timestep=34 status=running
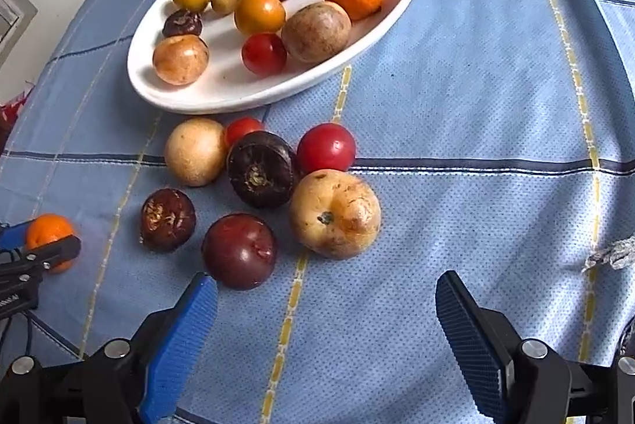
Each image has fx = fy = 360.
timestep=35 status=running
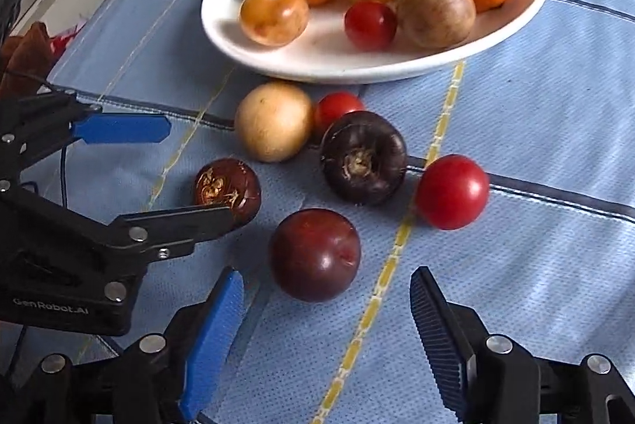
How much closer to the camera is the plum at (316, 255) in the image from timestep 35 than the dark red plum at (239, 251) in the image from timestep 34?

28 mm.

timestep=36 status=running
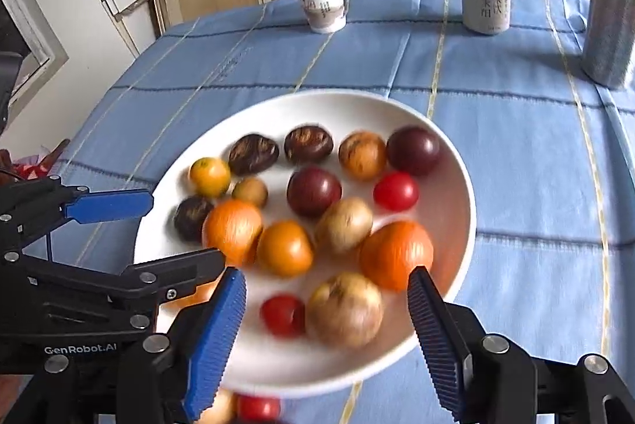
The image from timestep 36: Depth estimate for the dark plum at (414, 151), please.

245 mm.

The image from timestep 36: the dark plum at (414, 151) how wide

40 mm.

